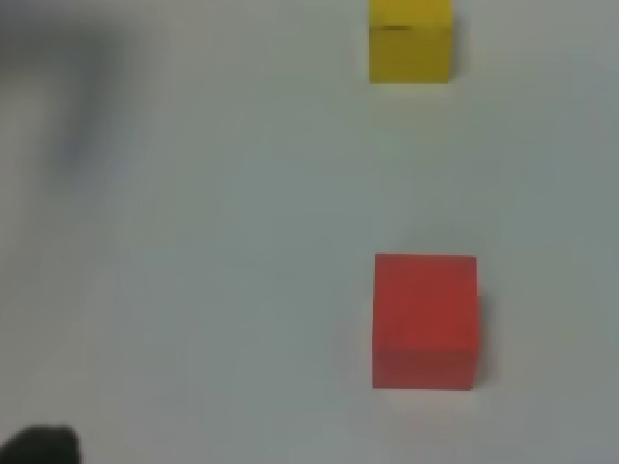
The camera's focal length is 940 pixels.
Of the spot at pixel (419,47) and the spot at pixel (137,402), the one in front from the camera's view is the spot at pixel (137,402).
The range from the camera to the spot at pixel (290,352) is 0.392 m.
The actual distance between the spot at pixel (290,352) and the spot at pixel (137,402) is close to 0.063 m.
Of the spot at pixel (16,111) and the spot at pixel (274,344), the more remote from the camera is the spot at pixel (16,111).
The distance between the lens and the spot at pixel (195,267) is 0.418 m.
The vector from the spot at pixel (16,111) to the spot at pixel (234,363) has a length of 0.180 m.
